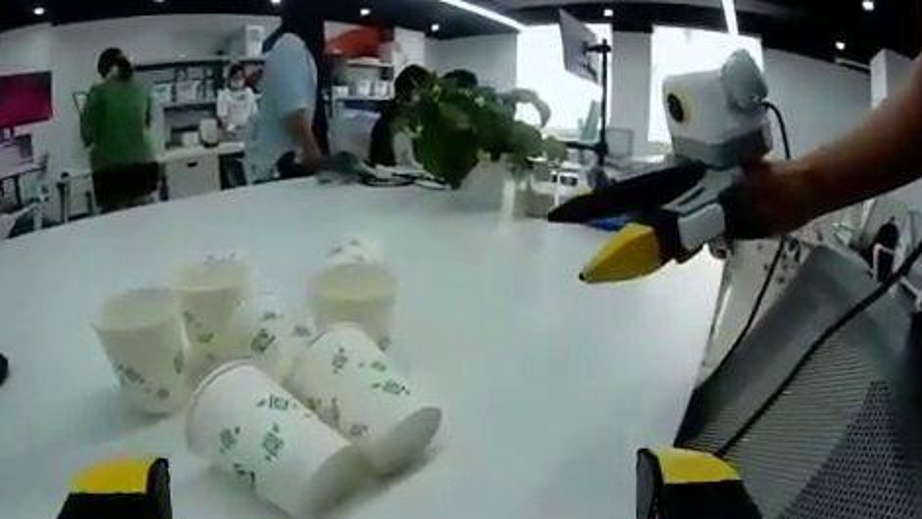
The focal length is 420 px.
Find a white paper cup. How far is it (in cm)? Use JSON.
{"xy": [345, 290], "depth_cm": 30.4}
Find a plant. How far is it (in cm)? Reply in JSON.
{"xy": [459, 124], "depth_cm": 80.2}
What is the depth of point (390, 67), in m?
5.993
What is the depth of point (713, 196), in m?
0.186
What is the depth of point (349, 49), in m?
5.781
